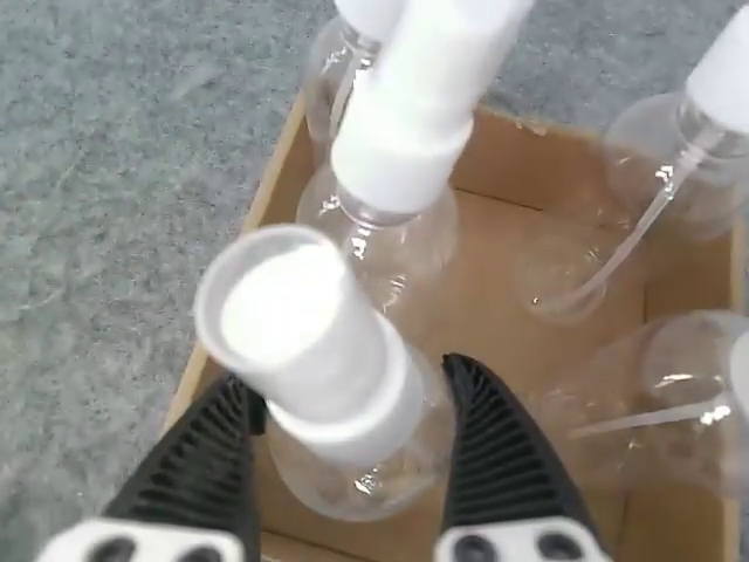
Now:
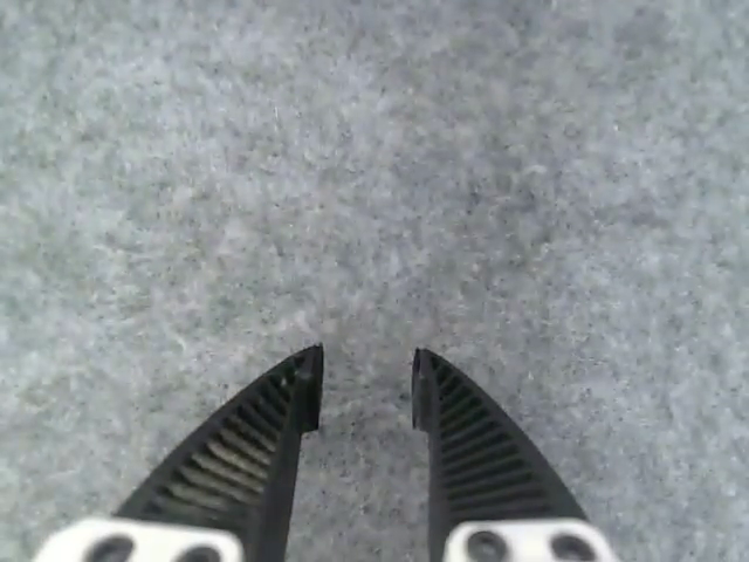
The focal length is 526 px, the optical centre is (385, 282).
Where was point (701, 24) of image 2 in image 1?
out of view
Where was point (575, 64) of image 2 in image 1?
out of view
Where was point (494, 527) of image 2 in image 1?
on the gripper
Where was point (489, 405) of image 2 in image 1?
on the gripper
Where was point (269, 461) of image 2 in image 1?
on the gripper
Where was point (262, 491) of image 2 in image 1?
on the gripper
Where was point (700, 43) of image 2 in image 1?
out of view
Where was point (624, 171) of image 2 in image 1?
out of view
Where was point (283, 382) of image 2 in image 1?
on the gripper
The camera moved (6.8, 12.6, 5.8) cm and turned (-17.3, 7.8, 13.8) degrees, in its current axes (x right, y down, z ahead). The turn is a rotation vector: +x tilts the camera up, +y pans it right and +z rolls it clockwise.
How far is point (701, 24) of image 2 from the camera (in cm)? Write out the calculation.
Same point in image 1: out of view, so can't triangulate
Depth ≈ 15.4 cm
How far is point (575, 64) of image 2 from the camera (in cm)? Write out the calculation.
Same point in image 1: out of view, so can't triangulate
Depth ≈ 14.9 cm
